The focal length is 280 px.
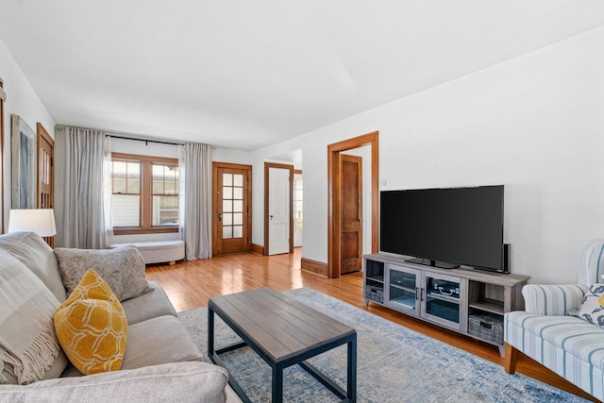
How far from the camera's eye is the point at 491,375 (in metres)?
1.96

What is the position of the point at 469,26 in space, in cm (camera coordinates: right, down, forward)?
(124, -129, 207)

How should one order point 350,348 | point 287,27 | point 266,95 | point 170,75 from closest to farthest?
point 350,348
point 287,27
point 170,75
point 266,95

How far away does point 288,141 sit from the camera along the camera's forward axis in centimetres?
571

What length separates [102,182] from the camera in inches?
202

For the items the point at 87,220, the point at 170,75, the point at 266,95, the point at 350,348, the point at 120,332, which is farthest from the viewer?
the point at 87,220

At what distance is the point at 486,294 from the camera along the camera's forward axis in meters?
2.62

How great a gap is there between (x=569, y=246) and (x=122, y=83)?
14.7ft

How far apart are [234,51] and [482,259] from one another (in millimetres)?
2838

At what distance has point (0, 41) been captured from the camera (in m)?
2.25

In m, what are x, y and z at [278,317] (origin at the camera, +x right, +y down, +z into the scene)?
(-0.15, 0.77, 1.87)

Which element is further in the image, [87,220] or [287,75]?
[87,220]

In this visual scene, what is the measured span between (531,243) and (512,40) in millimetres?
1689

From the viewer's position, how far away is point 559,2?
183 centimetres

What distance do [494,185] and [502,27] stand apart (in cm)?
127

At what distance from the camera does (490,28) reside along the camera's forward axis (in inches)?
82.3

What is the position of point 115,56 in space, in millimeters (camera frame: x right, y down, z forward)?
(-1658, -1293, 2496)

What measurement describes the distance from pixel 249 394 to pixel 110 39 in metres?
2.82

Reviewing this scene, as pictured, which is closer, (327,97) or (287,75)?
(287,75)

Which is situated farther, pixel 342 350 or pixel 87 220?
pixel 87 220

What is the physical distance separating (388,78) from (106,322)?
3.03m

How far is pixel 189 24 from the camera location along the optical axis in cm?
205

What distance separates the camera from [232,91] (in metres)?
3.26
